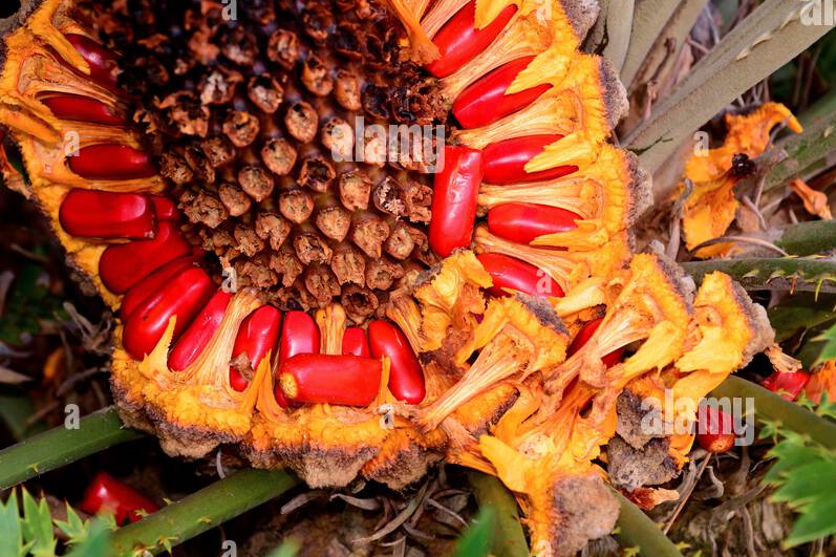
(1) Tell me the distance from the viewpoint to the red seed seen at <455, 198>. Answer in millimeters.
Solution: 489 millimeters
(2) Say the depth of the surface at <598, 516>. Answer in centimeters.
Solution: 47.0 centimeters
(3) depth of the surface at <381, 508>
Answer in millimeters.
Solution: 529 millimeters
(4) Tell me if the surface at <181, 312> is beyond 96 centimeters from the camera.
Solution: No
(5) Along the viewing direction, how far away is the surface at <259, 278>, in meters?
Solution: 0.503 meters
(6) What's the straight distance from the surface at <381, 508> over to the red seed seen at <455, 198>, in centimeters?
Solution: 11.0 centimeters
